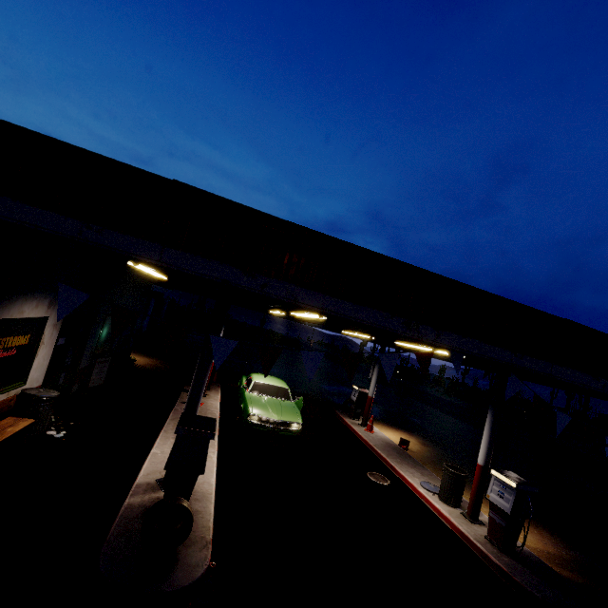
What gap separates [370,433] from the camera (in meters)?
13.0

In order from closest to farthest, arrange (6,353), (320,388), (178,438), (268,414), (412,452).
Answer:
(178,438) → (6,353) → (268,414) → (412,452) → (320,388)

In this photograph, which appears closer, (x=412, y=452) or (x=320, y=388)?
(x=412, y=452)

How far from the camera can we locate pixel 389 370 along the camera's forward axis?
3.79m

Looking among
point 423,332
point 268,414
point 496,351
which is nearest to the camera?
point 423,332

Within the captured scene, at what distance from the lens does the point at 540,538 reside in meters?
8.06

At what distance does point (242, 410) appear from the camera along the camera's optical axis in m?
9.93

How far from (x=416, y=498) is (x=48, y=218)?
10147mm

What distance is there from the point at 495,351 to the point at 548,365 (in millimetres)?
903

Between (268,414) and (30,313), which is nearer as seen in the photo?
(30,313)

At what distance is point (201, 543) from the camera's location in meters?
4.66

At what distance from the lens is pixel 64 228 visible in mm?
2689

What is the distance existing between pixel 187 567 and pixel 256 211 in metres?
4.83

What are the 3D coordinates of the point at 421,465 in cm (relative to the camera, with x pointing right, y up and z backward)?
(416, -571, -1078)

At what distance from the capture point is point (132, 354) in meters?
16.6

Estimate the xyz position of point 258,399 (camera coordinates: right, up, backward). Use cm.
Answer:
(-158, -333, -1062)

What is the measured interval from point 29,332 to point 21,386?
1205 millimetres

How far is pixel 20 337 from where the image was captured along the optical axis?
6246mm

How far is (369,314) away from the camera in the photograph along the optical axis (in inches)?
134

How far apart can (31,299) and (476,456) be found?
17.0 metres

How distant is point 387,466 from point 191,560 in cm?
767

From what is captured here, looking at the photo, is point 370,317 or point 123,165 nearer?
point 123,165

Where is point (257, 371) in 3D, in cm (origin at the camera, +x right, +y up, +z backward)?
(-329, -485, -2172)
